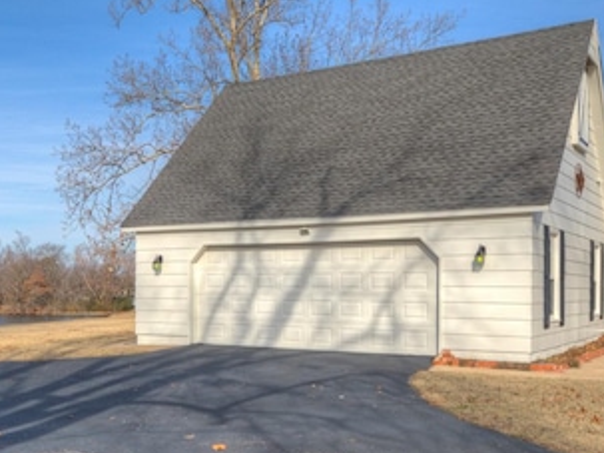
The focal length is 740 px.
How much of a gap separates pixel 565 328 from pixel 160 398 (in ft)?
28.1

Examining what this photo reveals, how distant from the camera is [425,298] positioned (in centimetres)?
1291

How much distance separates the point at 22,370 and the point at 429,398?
6.26 meters

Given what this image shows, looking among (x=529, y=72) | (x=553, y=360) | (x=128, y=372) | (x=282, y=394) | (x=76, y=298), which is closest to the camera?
(x=282, y=394)

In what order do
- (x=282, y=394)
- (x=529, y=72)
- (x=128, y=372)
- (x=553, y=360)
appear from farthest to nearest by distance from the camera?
(x=529, y=72)
(x=553, y=360)
(x=128, y=372)
(x=282, y=394)

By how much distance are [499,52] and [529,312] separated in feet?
20.4

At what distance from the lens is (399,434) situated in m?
6.51

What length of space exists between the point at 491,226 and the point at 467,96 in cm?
368

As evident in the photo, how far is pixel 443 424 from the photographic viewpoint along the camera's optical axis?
22.9 feet

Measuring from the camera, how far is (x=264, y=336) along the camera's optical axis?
14305 mm

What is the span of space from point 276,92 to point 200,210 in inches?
179

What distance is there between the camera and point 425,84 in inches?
626

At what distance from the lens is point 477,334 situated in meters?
12.2

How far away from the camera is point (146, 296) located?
1539 centimetres

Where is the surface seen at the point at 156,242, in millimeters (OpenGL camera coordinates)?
(-3089, -340, -15468)

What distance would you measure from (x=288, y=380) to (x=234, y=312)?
5131mm

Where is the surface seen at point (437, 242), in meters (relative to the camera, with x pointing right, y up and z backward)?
(2.24, -0.29, -12.62)

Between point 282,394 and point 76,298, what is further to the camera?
point 76,298

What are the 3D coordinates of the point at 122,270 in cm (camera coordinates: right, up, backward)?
(-544, -133, -2197)

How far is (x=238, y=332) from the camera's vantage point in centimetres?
1457

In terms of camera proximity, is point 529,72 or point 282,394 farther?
point 529,72

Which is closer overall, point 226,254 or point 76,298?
point 226,254

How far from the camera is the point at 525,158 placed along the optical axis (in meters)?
12.6
